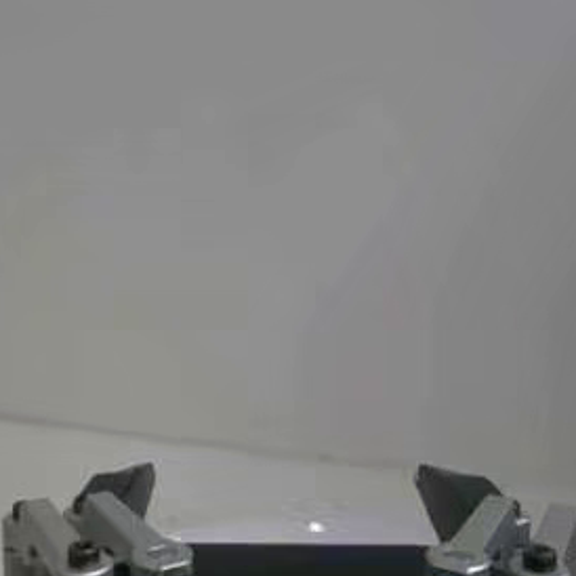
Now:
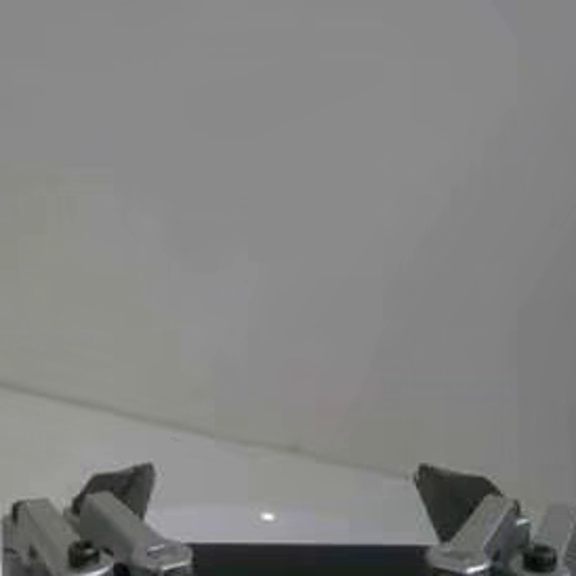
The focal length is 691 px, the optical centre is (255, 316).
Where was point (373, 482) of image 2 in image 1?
[400, 484]
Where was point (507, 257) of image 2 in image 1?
[508, 260]
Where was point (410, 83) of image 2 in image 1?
[401, 105]
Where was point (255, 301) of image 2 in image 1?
[272, 323]
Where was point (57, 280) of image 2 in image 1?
[84, 320]
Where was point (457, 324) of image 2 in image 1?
[466, 327]
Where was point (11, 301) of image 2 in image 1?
[42, 343]
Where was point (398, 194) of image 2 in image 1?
[398, 210]
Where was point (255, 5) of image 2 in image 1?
[247, 46]
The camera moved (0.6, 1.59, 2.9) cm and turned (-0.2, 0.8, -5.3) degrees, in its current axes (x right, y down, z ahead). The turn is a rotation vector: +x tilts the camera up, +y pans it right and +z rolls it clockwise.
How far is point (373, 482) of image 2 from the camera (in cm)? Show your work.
Same point in image 1: (400, 484)
Lens distortion: small
With the camera's turn undone = (400, 484) rotated by (0.2, -0.8, 5.3) degrees = (374, 493)
Disparity in y = 493 - 482 = 11 px
Pixels from centre = 493 - 316 = 177 px
Depth = (focal length × move down - pixels from centre × move ahead) / disparity = (691 × 1.59 - 177 × 2.9) / 11 = (1098.69 - 513.3) / 11 = 585.39 / 11 = 53.2 cm
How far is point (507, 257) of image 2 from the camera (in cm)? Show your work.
Same point in image 1: (508, 260)
Lens distortion: small
With the camera's turn undone = (508, 260) rotated by (0.2, -0.8, 5.3) degrees = (501, 281)
Disparity in y = 281 - 257 = 24 px
Pixels from centre = 281 - 316 = -35 px
Depth = (focal length × move down - pixels from centre × move ahead) / disparity = (691 × 1.59 - (-35) × 2.9) / 24 = (1098.69 - (-101.5)) / 24 = 1200.19 / 24 = 50.0 cm
